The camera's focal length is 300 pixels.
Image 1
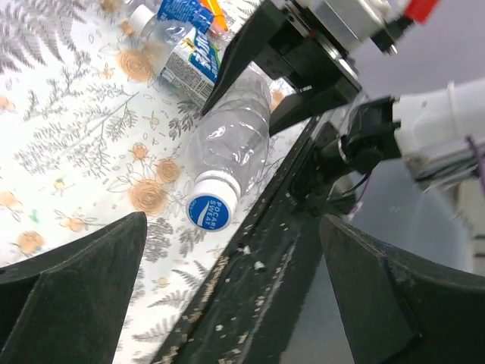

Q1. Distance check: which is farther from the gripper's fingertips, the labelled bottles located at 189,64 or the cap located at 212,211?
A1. The labelled bottles

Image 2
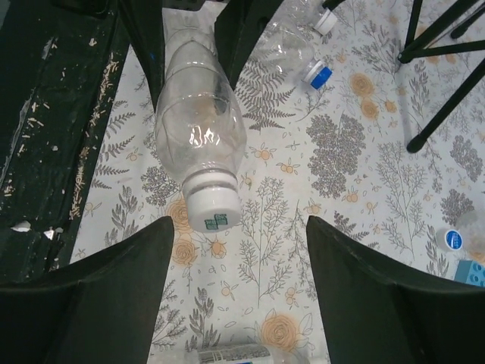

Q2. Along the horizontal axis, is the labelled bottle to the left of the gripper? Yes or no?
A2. No

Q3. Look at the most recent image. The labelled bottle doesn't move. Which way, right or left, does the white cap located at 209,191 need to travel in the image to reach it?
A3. Right

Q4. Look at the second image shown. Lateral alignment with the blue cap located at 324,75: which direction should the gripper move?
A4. Right

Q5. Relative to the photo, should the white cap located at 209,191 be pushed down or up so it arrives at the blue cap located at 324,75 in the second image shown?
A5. Up

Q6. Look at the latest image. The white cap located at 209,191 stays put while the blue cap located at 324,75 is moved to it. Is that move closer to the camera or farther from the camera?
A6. Closer

